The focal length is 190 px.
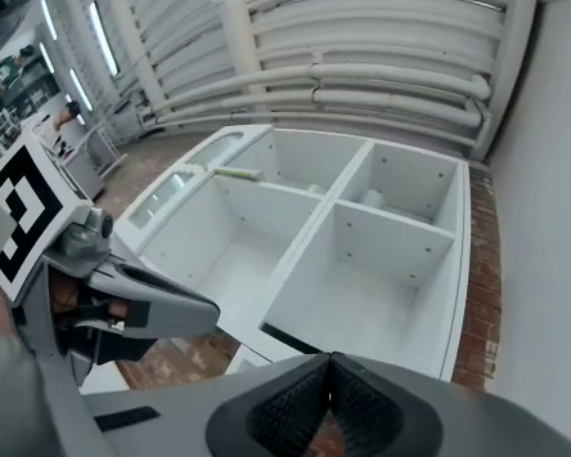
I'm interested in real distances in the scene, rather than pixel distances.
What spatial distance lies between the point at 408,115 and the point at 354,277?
1026 mm

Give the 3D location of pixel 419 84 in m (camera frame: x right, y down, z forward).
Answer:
(0.617, -0.761, 0.724)

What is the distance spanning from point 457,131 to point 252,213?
116.6 centimetres

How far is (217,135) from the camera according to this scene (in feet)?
2.831

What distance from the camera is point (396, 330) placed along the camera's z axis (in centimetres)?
39.1

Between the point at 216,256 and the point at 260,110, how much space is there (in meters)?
1.321

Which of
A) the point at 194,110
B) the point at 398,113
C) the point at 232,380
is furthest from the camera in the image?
the point at 194,110

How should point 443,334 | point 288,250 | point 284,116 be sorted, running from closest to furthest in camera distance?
point 443,334
point 288,250
point 284,116

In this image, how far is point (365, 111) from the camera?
1.057 meters

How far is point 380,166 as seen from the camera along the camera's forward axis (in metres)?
0.580

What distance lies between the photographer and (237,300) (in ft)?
1.943

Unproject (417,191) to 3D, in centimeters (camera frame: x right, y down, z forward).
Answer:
(42.9, -13.8, 54.9)

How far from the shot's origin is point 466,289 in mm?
210

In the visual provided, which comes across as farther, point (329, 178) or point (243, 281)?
point (329, 178)

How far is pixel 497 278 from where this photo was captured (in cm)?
42.4

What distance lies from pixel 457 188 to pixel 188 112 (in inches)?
95.61

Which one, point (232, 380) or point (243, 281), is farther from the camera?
point (243, 281)

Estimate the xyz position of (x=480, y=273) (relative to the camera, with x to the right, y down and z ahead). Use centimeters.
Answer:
(68.8, 14.5, 46.1)

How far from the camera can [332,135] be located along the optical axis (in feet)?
2.067

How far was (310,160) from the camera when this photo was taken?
0.757 meters

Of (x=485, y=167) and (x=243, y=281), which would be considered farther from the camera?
(x=485, y=167)

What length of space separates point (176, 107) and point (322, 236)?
2664 mm

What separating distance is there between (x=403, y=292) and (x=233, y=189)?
58.8 cm
